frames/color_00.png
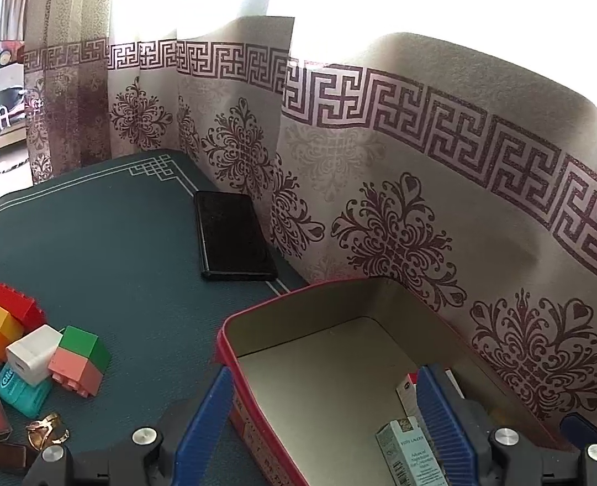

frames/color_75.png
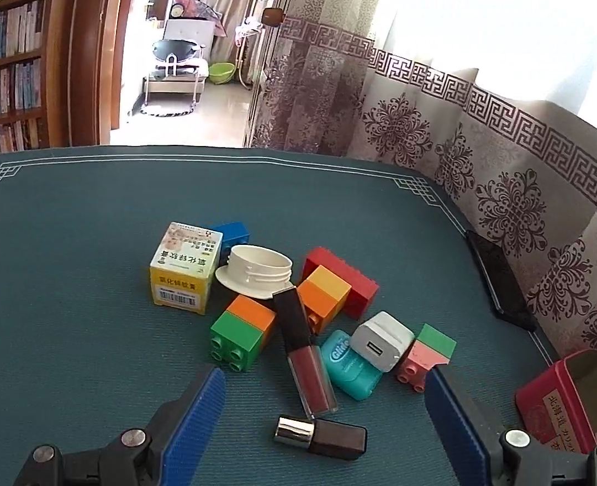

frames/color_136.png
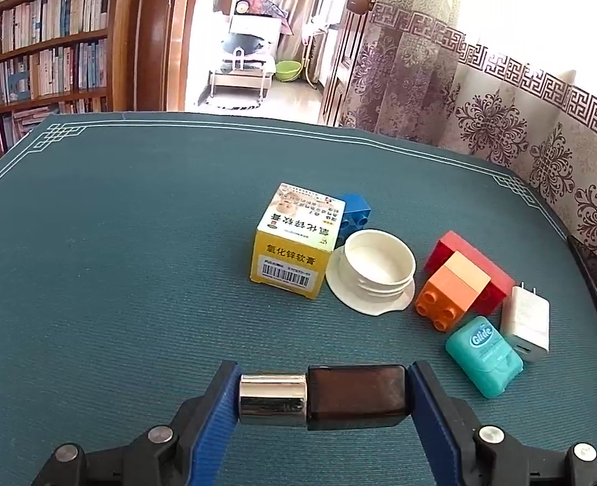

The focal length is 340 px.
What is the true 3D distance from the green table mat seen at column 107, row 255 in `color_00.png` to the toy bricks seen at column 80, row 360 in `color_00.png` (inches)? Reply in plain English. Around 6.1in, point to point.
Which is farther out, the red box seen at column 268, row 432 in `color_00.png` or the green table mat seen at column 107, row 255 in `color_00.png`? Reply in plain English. Looks like the green table mat.
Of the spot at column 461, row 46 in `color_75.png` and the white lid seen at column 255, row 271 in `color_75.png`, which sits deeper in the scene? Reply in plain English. Looks like the spot at column 461, row 46 in `color_75.png`.
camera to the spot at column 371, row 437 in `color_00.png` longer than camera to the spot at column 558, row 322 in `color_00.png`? Yes.
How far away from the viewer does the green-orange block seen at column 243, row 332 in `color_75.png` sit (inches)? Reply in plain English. About 8.5in from the camera.
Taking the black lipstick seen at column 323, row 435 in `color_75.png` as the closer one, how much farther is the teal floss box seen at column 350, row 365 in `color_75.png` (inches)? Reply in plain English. Around 1.8in, I think.
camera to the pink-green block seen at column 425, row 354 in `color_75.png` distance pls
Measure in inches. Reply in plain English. 9.1in, roughly.
